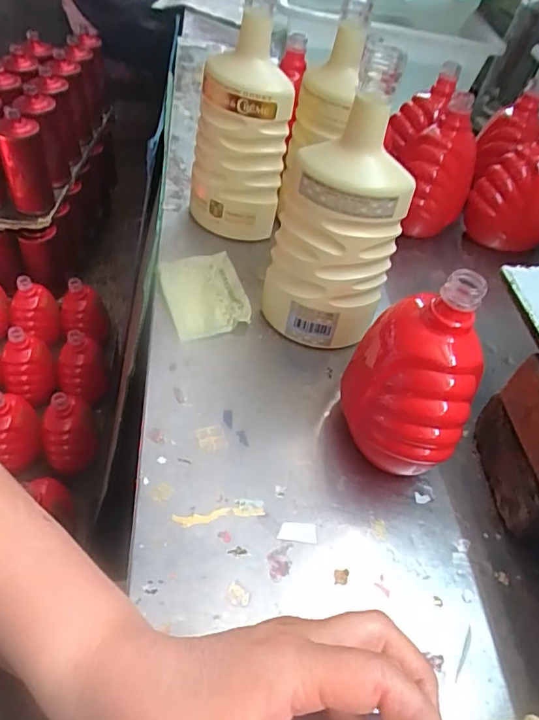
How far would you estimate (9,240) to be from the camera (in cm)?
132.6

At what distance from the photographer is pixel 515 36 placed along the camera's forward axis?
898 mm

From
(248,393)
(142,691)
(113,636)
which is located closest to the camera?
(142,691)

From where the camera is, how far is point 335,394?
0.484m

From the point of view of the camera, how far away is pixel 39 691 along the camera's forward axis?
0.213m

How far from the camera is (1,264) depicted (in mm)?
1371

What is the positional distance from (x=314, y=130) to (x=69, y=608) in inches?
19.91

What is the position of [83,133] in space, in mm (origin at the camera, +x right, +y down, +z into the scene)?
(-477, -581, 1341)

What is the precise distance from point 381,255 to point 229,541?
266mm

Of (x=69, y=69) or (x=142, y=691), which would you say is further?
(x=69, y=69)

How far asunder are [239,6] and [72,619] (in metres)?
1.105

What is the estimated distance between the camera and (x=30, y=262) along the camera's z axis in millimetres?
1382

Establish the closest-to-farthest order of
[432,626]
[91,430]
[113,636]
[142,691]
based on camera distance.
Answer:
1. [142,691]
2. [113,636]
3. [432,626]
4. [91,430]

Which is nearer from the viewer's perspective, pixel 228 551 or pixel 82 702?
pixel 82 702

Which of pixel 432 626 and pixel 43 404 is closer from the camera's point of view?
pixel 432 626

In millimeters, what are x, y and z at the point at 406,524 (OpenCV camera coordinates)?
(107, 128, 406)

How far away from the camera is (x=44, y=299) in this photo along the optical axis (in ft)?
3.620

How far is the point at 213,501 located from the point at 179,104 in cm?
70.0

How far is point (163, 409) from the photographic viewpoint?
0.447m

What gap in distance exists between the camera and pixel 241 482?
408mm

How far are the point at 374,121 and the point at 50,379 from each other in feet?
2.794

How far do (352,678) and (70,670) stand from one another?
0.374 feet

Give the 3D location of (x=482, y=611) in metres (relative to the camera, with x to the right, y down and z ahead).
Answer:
(0.151, 0.178, 0.369)
